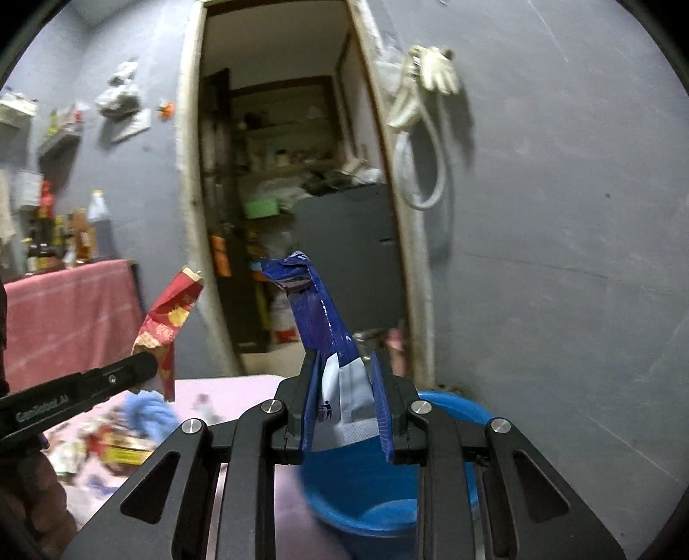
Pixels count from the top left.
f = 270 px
Q: Depth estimate for the surface at <149, 421>, please. [centimetres]
A: 22.2
Q: Depth estimate for the surface at <123, 259>, please. [centimetres]
A: 61.9
Q: Depth estimate for the surface at <359, 94>, please. [centimetres]
A: 142.5
Q: Depth estimate for the surface at <231, 315>, please. [centimetres]
A: 95.1
Q: Depth estimate for the surface at <360, 227>, please. [centimetres]
A: 121.5
